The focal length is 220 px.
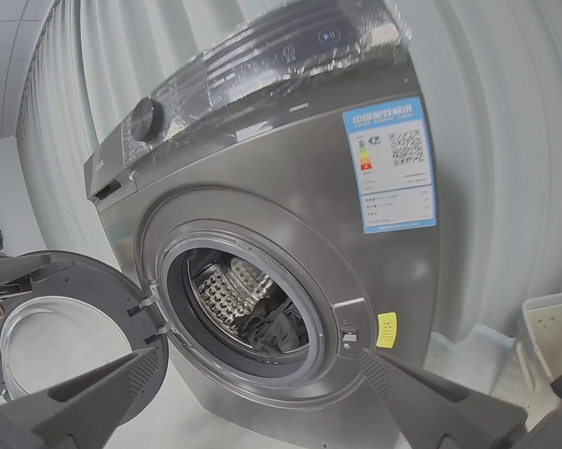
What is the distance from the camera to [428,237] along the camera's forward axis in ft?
0.60

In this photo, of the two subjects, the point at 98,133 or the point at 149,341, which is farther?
the point at 98,133

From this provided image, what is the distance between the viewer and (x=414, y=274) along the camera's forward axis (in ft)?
0.64

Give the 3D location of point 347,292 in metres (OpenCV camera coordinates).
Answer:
(0.077, 0.076, 0.236)

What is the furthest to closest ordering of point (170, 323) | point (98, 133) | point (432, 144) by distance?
point (98, 133) → point (170, 323) → point (432, 144)

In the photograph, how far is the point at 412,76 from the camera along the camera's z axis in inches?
5.72

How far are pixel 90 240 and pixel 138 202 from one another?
1.62m

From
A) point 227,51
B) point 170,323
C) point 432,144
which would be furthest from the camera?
point 170,323

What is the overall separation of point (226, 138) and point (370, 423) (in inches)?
19.80

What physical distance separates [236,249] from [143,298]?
11.25 inches

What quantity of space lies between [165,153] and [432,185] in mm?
296

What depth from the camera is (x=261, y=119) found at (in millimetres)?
198

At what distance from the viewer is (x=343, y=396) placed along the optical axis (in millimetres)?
286

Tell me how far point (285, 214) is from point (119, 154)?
0.951 feet

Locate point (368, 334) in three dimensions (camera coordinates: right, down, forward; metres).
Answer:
(0.111, 0.133, 0.239)

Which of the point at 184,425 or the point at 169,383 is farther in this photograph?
the point at 169,383

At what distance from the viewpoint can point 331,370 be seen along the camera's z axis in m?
0.28

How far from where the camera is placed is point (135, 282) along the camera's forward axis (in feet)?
1.34

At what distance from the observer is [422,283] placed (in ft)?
0.64

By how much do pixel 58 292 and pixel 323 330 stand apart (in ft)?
1.55

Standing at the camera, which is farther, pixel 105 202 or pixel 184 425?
pixel 184 425

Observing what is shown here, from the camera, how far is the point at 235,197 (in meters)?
0.25

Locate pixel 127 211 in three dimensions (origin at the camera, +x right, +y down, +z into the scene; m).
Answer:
(-0.276, -0.029, 0.332)
